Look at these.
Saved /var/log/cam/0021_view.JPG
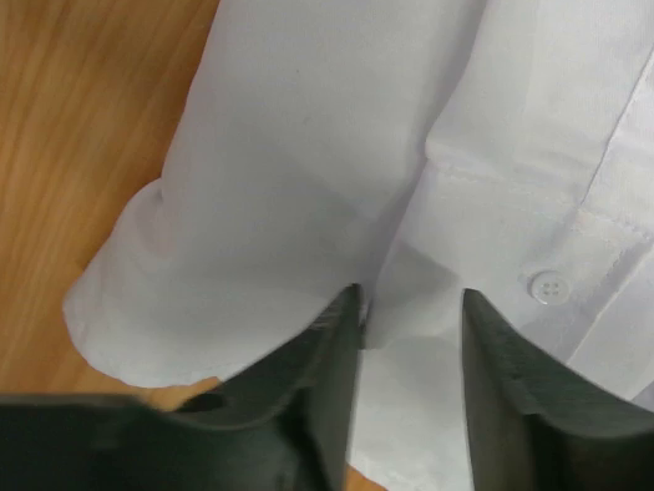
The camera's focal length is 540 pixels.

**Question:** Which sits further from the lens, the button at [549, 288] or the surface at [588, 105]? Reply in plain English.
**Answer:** the button at [549, 288]

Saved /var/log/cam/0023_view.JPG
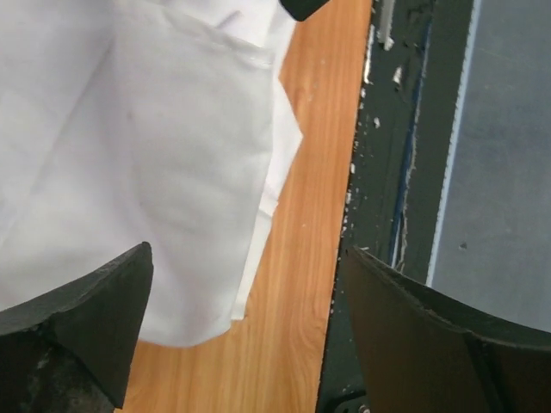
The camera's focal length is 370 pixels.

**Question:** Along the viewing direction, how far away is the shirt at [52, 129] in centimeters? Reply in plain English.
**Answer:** It's 17.5 cm away.

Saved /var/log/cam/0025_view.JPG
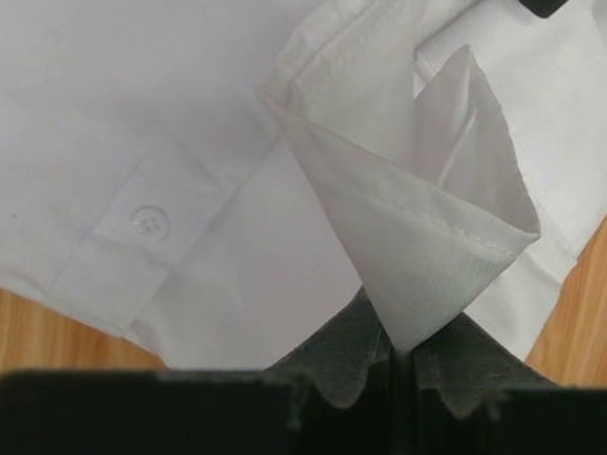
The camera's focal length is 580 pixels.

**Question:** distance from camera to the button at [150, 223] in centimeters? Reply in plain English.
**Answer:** Estimated at 22.8 cm.

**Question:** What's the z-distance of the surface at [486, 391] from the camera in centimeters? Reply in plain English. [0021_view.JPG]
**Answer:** 7.9 cm.

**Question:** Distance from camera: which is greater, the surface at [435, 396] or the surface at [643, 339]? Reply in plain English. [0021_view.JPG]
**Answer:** The surface at [435, 396] is deeper.

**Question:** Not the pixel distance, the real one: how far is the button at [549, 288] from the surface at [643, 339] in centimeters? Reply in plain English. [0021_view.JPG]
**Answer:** ~3.3 cm

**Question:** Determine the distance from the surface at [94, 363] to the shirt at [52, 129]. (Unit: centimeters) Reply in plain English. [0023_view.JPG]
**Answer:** I get 13.1 cm.

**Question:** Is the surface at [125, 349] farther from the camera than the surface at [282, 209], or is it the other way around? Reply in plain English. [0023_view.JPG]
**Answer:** Probably the surface at [282, 209].

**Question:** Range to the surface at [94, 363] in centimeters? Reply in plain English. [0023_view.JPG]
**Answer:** Around 9.1 cm.

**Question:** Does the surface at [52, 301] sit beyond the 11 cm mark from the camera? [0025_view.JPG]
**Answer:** Yes.

